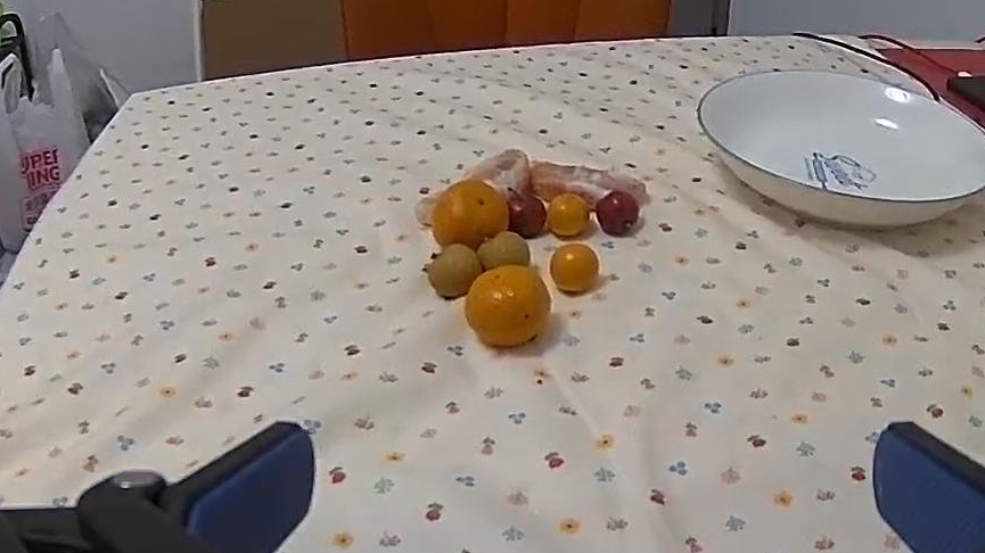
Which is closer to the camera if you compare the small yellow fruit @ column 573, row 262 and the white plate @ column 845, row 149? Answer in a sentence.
Between the small yellow fruit @ column 573, row 262 and the white plate @ column 845, row 149, the lens is nearest to the small yellow fruit.
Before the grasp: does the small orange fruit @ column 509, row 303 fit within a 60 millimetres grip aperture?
Yes.
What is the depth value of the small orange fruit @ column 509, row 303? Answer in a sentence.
Measured from the camera, the small orange fruit @ column 509, row 303 is 389 millimetres away.
